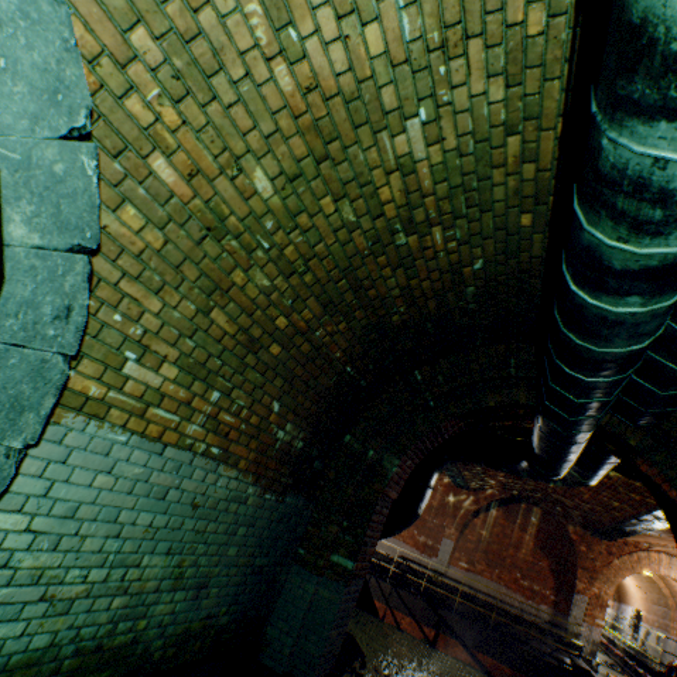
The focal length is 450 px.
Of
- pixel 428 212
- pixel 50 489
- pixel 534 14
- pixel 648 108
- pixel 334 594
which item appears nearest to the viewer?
pixel 648 108

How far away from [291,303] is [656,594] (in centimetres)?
2785

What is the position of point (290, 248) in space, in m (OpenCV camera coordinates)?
(-0.32, -0.59, 3.11)

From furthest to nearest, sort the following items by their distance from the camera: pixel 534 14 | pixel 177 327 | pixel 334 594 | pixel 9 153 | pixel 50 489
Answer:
pixel 334 594 → pixel 177 327 → pixel 50 489 → pixel 534 14 → pixel 9 153

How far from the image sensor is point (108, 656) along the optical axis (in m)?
2.94

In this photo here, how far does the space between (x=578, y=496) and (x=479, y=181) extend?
471 inches

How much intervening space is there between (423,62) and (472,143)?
62 centimetres

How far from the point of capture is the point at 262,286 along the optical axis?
3167 millimetres

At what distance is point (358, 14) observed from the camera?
2180mm

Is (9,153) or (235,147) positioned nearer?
(9,153)

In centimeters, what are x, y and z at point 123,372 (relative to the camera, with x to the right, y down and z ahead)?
(-121, 20, 258)

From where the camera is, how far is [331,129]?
2607 millimetres

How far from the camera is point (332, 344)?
4.14 metres

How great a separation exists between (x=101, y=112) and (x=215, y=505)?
9.16ft

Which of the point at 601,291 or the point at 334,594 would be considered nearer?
the point at 601,291

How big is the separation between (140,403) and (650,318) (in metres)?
2.91

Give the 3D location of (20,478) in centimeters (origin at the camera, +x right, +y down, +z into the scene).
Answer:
(-155, 69, 221)

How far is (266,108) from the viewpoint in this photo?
2.39 m

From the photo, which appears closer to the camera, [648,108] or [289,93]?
[648,108]

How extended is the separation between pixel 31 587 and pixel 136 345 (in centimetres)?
140

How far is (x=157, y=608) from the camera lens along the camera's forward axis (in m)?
3.26

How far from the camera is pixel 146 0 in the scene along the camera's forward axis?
1878 mm

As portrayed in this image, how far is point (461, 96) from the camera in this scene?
8.43 feet
